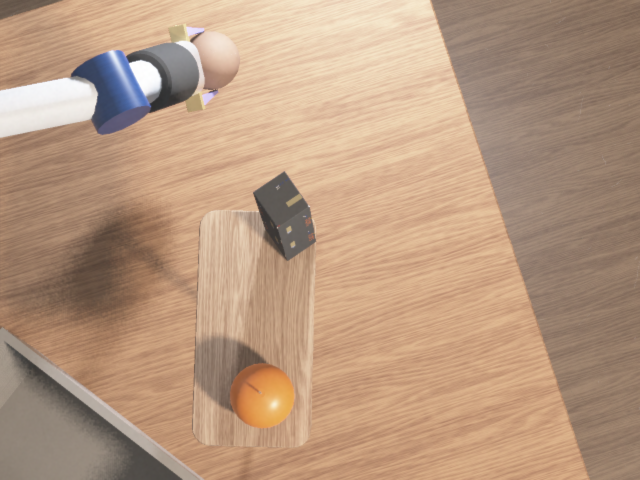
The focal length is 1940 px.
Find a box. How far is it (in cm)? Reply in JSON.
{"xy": [285, 215], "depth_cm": 188.9}
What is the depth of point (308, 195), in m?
2.371
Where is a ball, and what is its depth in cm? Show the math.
Location: (217, 58)
Edges: (210, 31), (225, 85)
Span in the image = √((225 - 210)² + (85 - 31)²) = 56 px
True span ≈ 6.3 cm
Depth = focal length · true span / span in the image = 1940 · 6.3 / 56 = 218.2 cm
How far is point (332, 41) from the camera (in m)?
2.403
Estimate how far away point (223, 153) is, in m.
2.383
